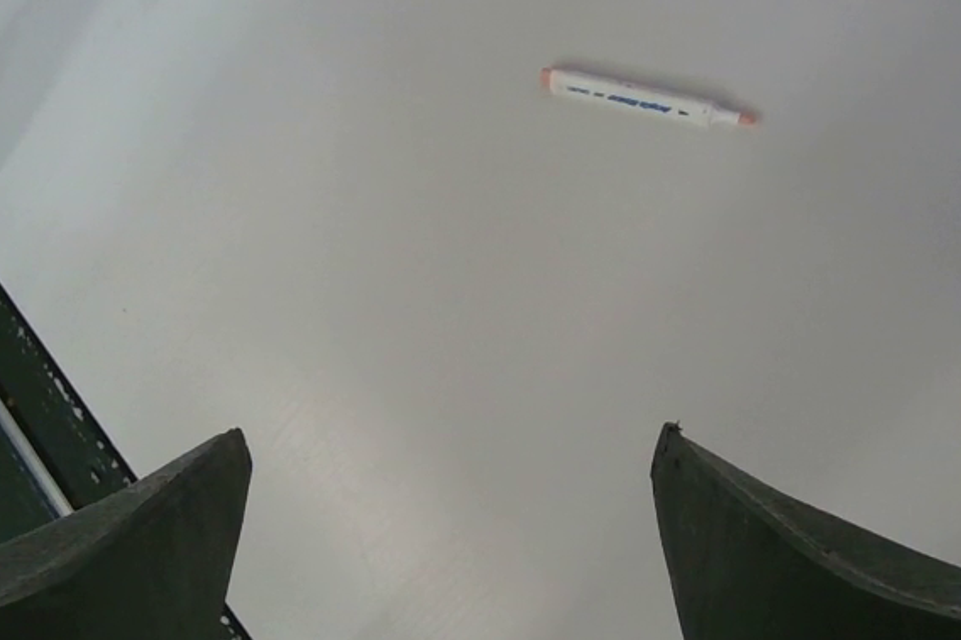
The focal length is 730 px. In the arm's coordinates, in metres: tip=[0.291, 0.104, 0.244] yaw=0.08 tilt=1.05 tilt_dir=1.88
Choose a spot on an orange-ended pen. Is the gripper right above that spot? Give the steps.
Orange-ended pen: at (650, 99)
Where the gripper would land: (617, 449)
Offset right in the image ≈ 0.021 m
Offset up in the image ≈ 0.179 m
Image right, in the arm's axes = (cos(yaw), sin(yaw)) = (cos(0.08), sin(0.08)) = (0.997, 0.080)
Image up, in the arm's axes = (-sin(yaw), cos(yaw)) = (-0.080, 0.997)
Move = offset right · image right + offset up · image up = 0.021 · (0.997, 0.080) + 0.179 · (-0.080, 0.997) = (0.007, 0.180) m
Goal = tip + move = (0.291, 0.104) + (0.007, 0.180) = (0.298, 0.284) m
Distance to move = √(0.007² + 0.180²) = 0.180 m
Lined up (within 0.02 m)? 0.180 ≥ 0.02, so no
